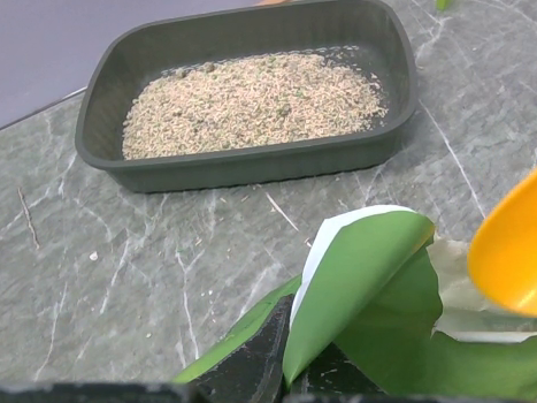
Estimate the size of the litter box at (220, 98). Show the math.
True size ≈ 35.6 cm
Opposite edges: (79, 116), (415, 75)
Apparent size = √((415 - 79)² + (116 - 75)²) = 338 px
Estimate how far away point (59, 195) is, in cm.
50.2
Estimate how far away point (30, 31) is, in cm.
56.1
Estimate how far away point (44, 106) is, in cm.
60.3
